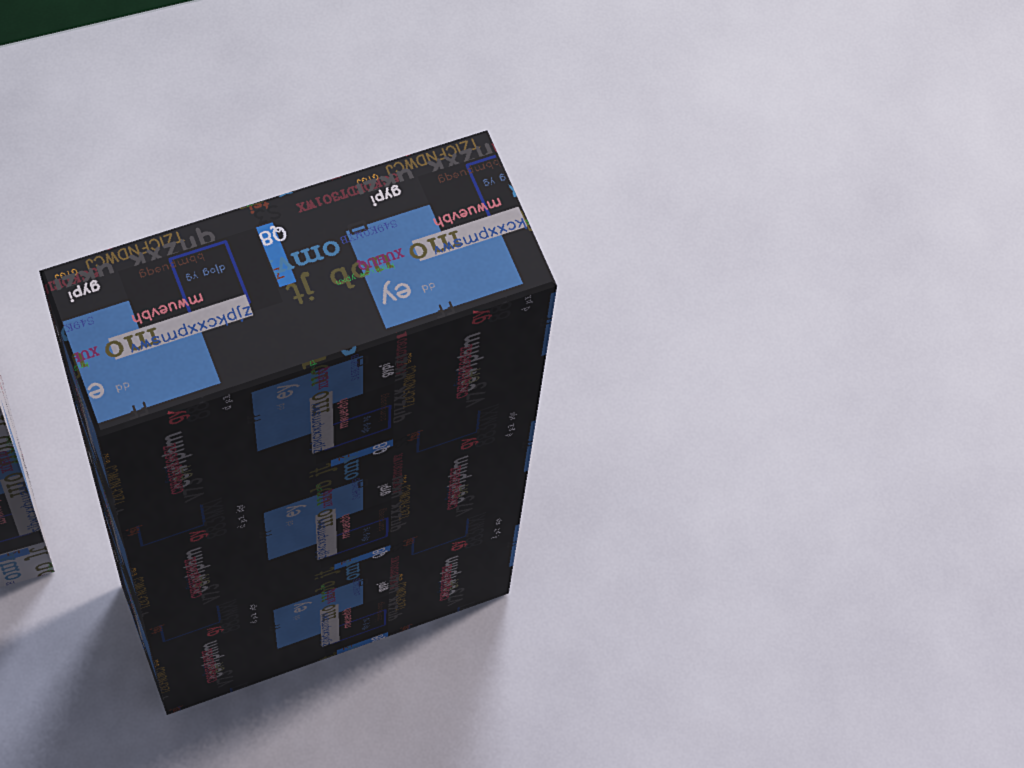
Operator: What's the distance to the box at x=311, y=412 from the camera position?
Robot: around 451 mm
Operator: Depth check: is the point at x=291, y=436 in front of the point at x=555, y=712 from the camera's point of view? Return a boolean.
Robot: true
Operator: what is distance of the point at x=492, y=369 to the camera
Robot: around 465 mm
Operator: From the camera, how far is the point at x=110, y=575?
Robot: around 588 mm
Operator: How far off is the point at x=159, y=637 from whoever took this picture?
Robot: around 525 mm
